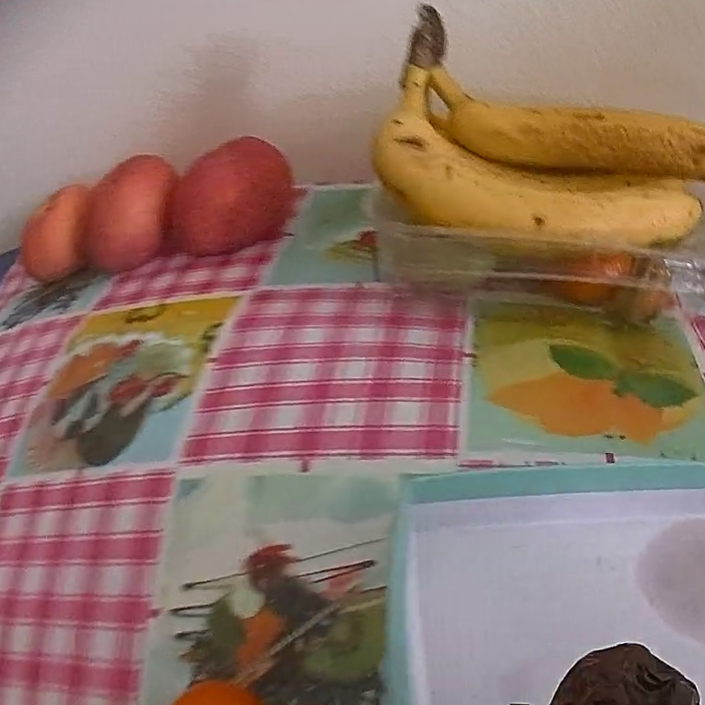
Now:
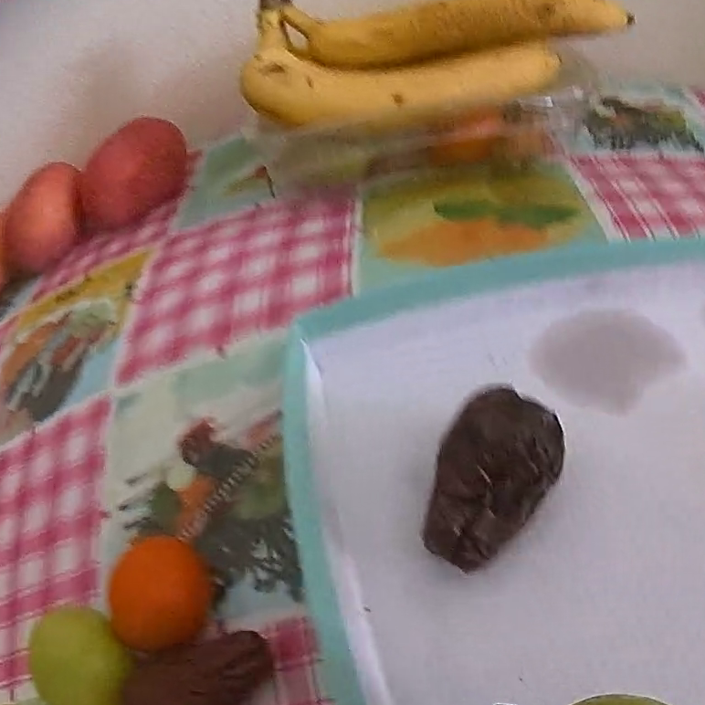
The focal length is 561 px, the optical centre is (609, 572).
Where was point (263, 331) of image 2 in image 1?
[355, 457]
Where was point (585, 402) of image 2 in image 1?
[685, 630]
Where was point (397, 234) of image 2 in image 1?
[511, 375]
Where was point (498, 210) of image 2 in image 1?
[616, 373]
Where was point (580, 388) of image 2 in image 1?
[682, 613]
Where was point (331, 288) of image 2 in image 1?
[435, 426]
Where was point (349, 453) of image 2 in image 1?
[443, 640]
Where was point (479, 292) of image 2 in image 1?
[601, 491]
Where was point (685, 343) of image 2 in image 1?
out of view
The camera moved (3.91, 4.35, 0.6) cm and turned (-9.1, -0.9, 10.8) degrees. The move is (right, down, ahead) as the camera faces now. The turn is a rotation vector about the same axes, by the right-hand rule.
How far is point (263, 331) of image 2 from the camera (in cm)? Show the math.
In image 1: (355, 457)
Lens distortion: too large to triangulate
Depth: about 18.2 cm
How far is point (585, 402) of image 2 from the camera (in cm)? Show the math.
In image 1: (685, 630)
Lens distortion: small
Without the rotation = (685, 630) rotated by (9.1, 0.9, -10.8) degrees = (695, 525)
Shift in y = 525 - 402 = 123 px
Pixels from centre = 525 - 572 = -47 px
Depth = (focal length * move down - pixels from centre * move ahead) / shift = (561 * 4.35 - (-47) * 0.6) / 123 = (2440.35 - (-28.2)) / 123 = 2468.55 / 123 = 20.1 cm
